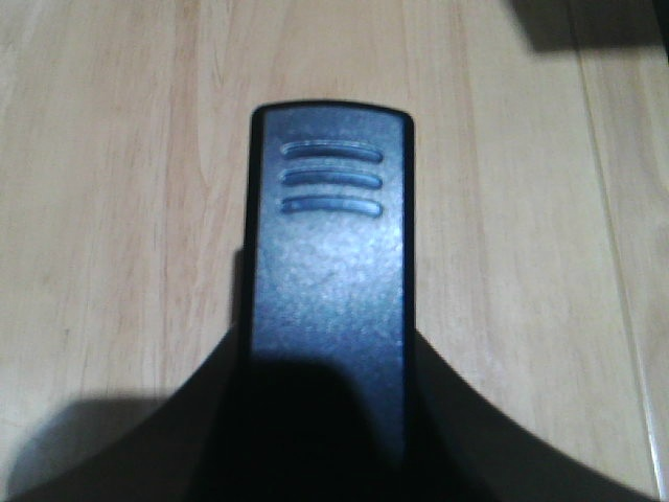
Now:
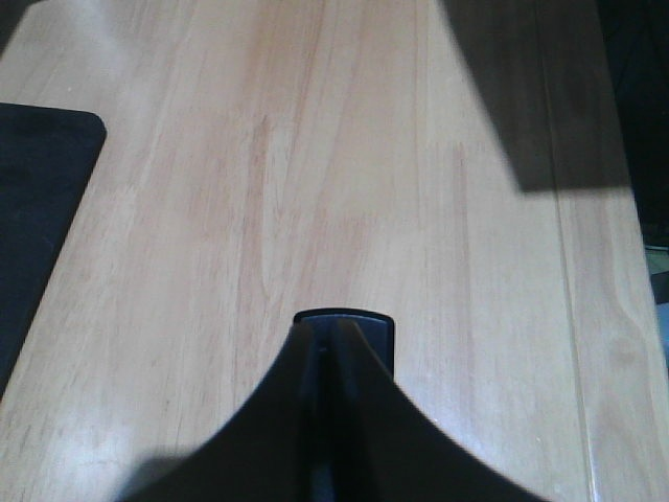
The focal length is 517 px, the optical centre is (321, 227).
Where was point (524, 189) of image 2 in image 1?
[538, 50]
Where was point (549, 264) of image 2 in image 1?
[575, 137]
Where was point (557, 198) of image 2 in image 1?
[580, 59]
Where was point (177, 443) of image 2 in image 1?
[82, 387]
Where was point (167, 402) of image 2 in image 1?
[67, 331]
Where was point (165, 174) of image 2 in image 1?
[58, 30]
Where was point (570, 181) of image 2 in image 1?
[593, 39]
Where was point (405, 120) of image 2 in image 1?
out of view
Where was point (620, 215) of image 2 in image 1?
[656, 79]
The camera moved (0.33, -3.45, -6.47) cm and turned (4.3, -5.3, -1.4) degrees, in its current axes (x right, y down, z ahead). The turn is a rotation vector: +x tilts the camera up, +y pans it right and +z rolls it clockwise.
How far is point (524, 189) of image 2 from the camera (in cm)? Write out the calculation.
Same point in image 1: (538, 50)
Lens distortion: small
Without the rotation = (538, 50) rotated by (-4.3, 5.3, 1.4) degrees = (595, 92)
Parallax in y = 92 - 189 = -97 px
Pixels from centre = 92 - 227 = -135 px
Depth = (focal length · move down - pixels from centre · move ahead) / parallax = (517 · (-3.45) - (-135) · (-6.47)) / (-97) = (-1783.65 - 873.45) / (-97) = -2657.1 / (-97) = 27.4 cm
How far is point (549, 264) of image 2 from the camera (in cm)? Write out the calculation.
Same point in image 1: (575, 137)
Lens distortion: small
Without the rotation = (575, 137) rotated by (-4.3, 5.3, 1.4) degrees = (636, 180)
Parallax in x = 636 - 549 = 87 px
Pixels from centre = 636 - 321 = 315 px
Depth = (focal length · move right - pixels from centre · move ahead) / parallax = (517 · 0.33 - 315 · (-6.47)) / 87 = (170.61 - (-2038.05)) / 87 = 2208.66 / 87 = 25.4 cm
